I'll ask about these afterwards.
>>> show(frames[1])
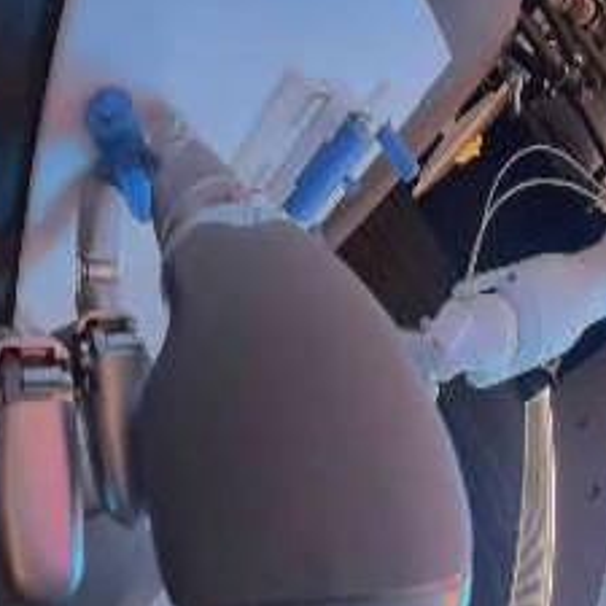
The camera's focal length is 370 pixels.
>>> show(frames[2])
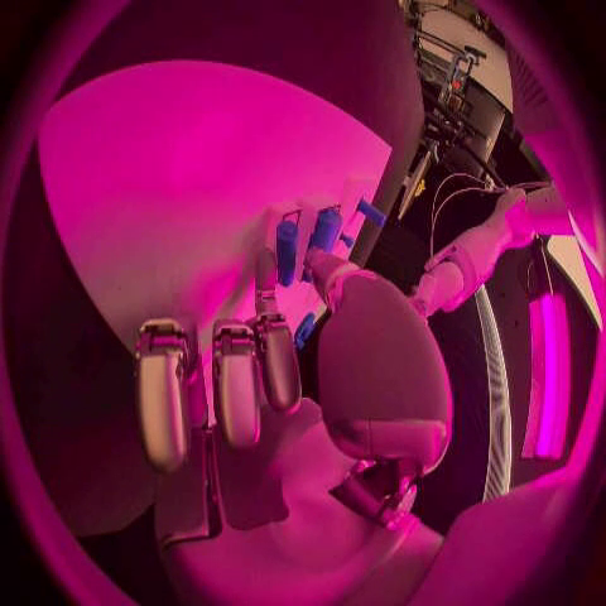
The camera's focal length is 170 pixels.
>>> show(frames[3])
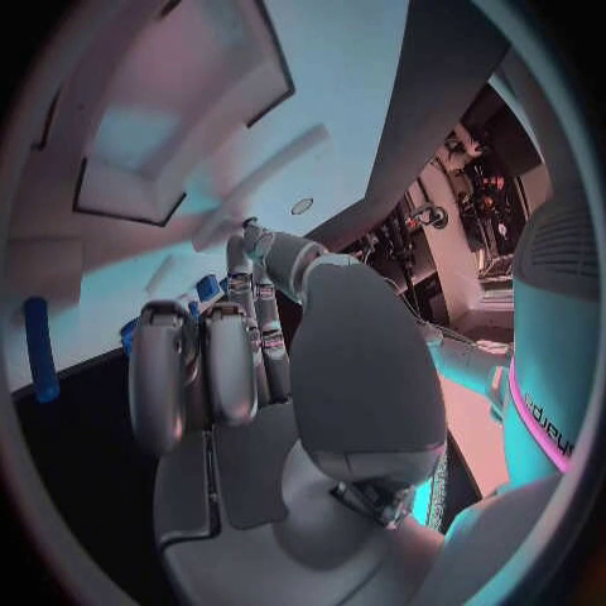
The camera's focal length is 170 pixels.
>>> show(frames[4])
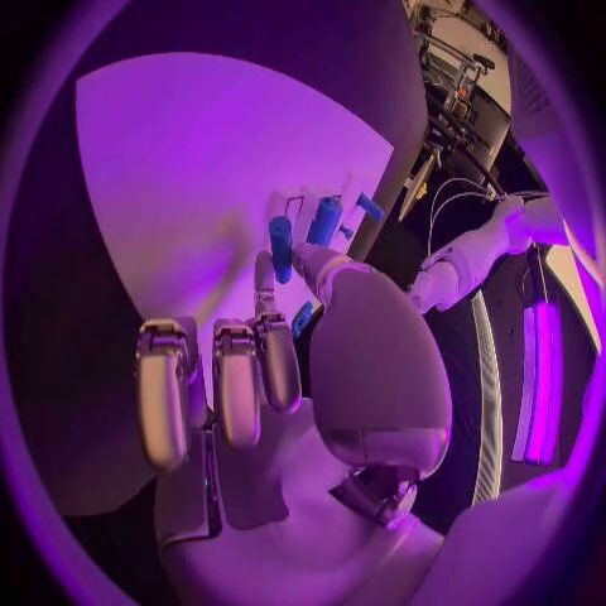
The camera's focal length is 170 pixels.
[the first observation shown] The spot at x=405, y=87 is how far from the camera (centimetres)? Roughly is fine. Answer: approximately 30 centimetres
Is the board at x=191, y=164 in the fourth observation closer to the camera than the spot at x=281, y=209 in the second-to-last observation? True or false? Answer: true
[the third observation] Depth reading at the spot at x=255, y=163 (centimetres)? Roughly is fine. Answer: approximately 8 centimetres
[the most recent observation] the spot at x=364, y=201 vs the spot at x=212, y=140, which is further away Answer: the spot at x=364, y=201
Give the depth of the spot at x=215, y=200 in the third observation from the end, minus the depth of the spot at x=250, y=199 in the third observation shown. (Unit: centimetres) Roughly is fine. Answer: -2 centimetres
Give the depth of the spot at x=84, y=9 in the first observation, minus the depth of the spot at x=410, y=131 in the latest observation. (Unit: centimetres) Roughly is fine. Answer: -20 centimetres
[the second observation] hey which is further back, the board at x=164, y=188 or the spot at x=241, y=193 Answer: the spot at x=241, y=193
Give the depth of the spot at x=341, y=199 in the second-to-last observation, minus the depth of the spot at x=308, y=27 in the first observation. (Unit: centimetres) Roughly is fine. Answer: 5 centimetres
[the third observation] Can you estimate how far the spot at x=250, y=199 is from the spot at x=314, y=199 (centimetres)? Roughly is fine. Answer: approximately 8 centimetres
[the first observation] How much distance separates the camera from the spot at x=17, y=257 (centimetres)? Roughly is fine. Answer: approximately 10 centimetres
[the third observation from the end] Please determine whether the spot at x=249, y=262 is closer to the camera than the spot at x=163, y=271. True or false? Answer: false
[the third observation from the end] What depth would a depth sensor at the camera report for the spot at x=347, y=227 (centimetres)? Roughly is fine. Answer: approximately 25 centimetres
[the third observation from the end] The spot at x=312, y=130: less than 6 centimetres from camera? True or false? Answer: false
